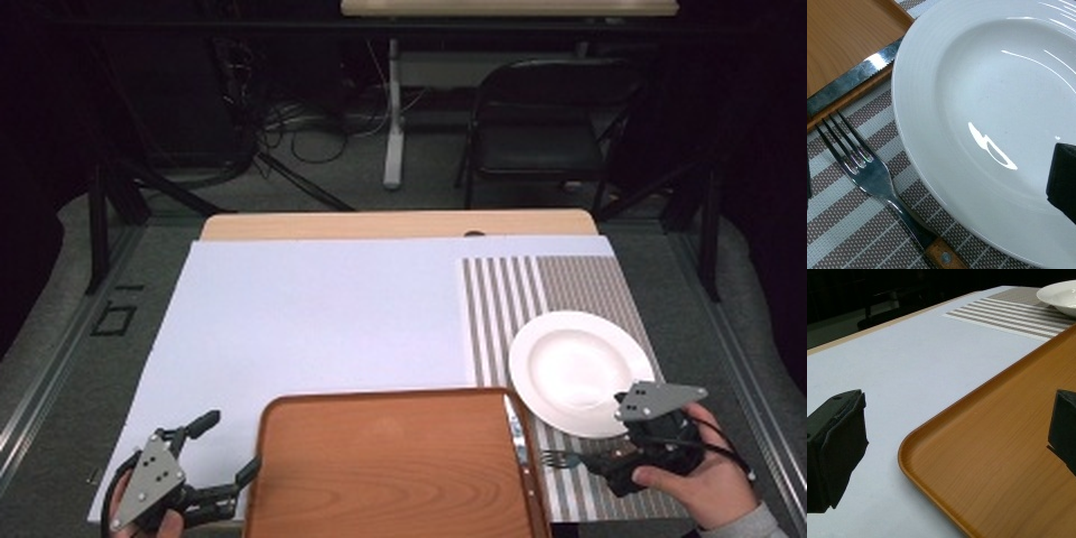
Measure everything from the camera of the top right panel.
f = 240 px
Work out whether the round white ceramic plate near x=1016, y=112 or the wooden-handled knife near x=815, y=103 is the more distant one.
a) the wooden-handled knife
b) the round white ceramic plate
b) the round white ceramic plate
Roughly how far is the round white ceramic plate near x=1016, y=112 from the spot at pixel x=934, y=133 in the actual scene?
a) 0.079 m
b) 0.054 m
a) 0.079 m
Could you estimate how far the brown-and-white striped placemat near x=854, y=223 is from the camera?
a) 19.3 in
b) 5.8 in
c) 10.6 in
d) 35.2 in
b) 5.8 in
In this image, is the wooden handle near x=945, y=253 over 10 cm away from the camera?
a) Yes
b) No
a) Yes
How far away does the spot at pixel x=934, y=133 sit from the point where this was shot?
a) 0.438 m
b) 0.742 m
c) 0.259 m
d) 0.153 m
d) 0.153 m
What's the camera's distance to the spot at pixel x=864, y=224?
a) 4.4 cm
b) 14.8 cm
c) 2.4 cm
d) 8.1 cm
b) 14.8 cm
